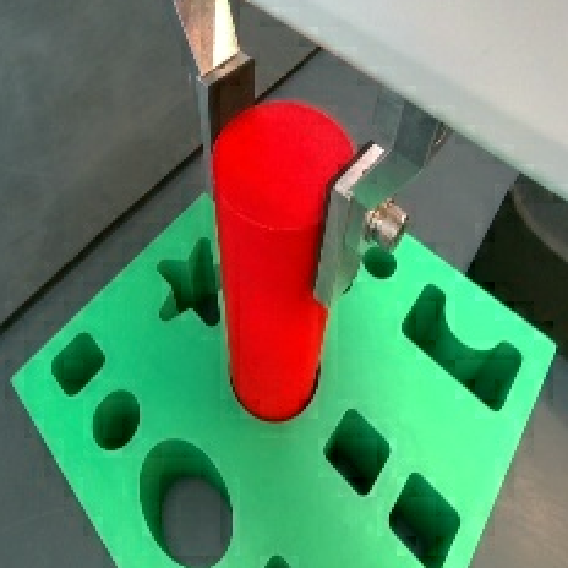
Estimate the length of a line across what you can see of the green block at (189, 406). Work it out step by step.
Actual size ≈ 26.8 cm
Endpoints: (20, 372), (504, 470)
Apparent size = √((504 - 20)² + (470 - 372)²) = 494 px
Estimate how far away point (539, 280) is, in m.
0.259
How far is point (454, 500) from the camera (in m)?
0.186
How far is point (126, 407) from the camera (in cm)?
22.7
